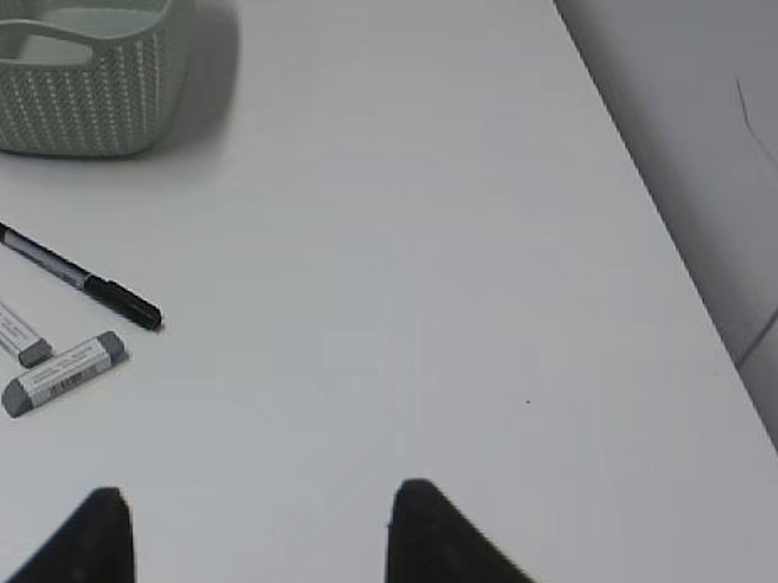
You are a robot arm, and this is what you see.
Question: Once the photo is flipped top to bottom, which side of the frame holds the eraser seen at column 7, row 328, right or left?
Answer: left

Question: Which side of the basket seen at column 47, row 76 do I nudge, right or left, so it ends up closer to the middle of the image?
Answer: left

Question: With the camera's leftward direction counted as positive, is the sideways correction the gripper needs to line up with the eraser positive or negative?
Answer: positive

